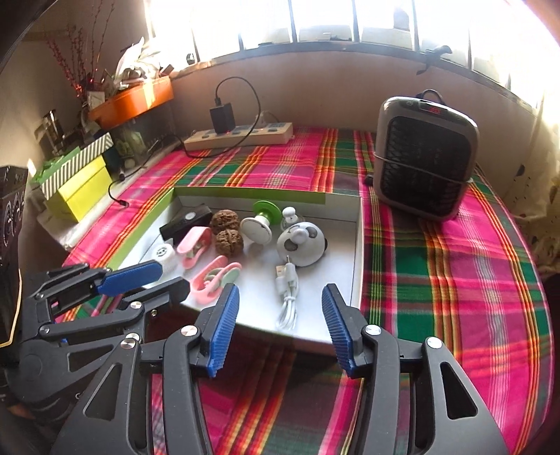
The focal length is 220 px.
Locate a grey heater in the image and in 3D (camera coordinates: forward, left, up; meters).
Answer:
(424, 157), at (0.170, -0.146, 0.077)

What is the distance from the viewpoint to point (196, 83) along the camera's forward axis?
1.482 ft

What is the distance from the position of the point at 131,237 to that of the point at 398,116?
0.31m

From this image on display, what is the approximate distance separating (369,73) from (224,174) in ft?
1.23

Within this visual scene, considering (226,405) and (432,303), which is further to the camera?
(432,303)

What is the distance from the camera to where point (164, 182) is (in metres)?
0.36

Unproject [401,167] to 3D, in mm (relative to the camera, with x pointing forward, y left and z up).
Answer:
(192, -128, 69)

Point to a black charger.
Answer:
(222,119)

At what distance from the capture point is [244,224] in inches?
8.04

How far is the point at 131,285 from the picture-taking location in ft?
0.43

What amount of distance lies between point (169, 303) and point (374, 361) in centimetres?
11.7

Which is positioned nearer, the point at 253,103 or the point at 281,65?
the point at 281,65

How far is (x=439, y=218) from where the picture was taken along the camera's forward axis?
19.6cm

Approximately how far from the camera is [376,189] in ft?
0.77

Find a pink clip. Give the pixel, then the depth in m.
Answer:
(213, 278), 0.177 m

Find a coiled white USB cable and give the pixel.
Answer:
[287,298]

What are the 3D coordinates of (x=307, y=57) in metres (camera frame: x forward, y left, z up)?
(0.353, -0.063, 0.389)

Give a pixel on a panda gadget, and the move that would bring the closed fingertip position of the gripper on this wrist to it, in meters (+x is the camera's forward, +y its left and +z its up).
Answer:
[302, 241], offset (0.058, -0.020, 0.030)

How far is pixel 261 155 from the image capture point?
36.6cm

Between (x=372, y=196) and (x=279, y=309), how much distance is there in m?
0.18

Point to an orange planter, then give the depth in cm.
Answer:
[133, 98], 34.8 cm

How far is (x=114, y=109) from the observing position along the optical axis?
344mm

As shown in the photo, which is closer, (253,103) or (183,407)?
(183,407)
